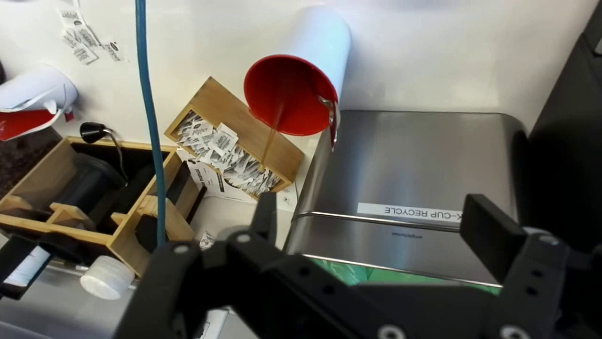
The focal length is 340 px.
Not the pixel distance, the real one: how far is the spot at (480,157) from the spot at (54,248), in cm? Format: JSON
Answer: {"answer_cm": 61.2}
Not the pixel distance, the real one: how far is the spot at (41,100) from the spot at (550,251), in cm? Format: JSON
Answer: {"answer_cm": 61.7}
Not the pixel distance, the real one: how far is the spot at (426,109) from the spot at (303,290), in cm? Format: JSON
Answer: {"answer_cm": 37.9}
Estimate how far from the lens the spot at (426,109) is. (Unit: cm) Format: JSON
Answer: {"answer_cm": 41.7}
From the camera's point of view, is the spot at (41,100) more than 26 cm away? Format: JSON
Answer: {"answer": true}
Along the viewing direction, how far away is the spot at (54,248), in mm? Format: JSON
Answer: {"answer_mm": 536}
